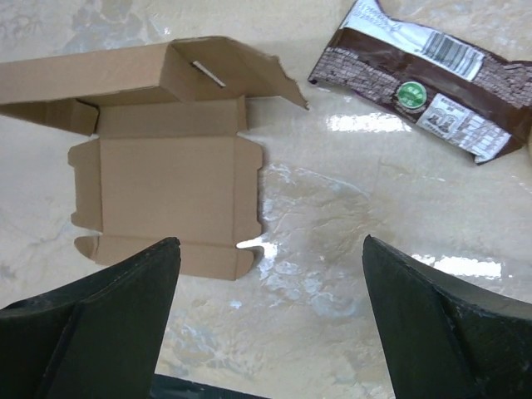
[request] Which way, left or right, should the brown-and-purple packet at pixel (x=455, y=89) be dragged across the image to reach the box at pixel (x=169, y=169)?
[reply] Left.
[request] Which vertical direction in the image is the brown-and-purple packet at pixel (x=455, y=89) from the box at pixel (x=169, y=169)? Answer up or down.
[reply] Up.
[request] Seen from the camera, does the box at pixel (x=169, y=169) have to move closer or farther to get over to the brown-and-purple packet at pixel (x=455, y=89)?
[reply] Closer.
